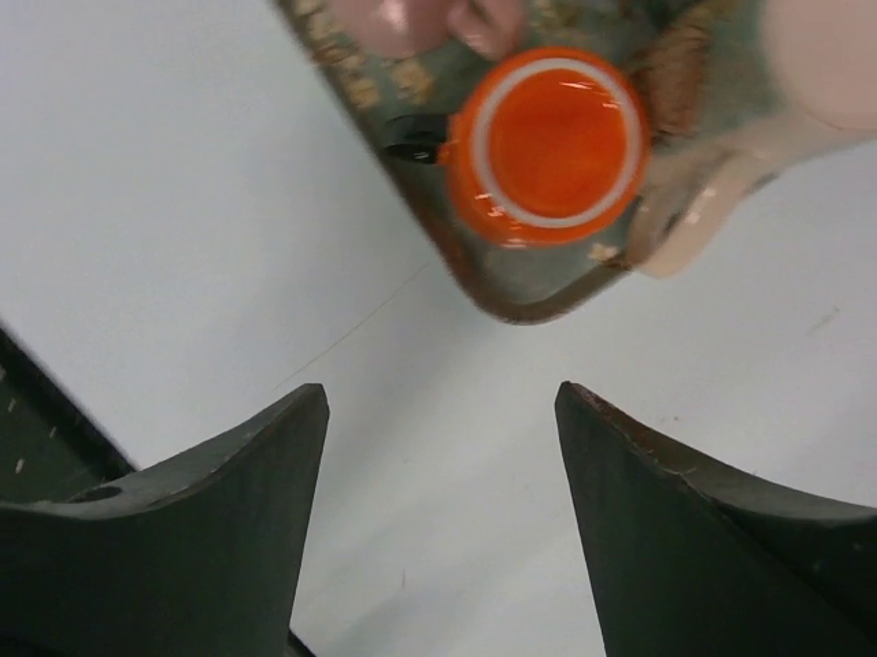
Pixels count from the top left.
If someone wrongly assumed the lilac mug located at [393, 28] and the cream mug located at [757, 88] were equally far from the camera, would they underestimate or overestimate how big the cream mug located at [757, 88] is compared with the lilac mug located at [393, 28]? Overestimate
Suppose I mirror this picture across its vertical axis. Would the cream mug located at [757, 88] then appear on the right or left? Left
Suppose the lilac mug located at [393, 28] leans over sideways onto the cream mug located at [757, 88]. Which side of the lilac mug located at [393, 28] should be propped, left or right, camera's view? Right
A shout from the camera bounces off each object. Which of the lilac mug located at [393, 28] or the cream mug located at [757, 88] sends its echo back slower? The lilac mug
